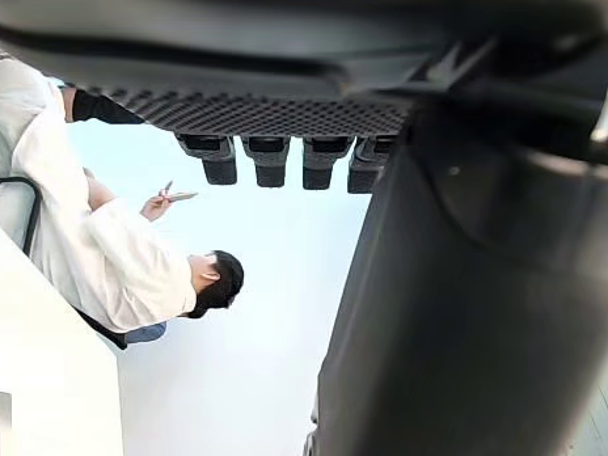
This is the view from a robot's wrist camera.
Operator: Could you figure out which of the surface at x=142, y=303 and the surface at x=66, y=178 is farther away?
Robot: The surface at x=142, y=303.
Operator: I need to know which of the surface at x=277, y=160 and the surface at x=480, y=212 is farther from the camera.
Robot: The surface at x=277, y=160.
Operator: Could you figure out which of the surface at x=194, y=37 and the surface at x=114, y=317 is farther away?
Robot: The surface at x=114, y=317.
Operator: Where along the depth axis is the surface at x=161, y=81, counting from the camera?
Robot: Around 59 mm.
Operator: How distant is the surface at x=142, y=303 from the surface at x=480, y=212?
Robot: Around 1280 mm.
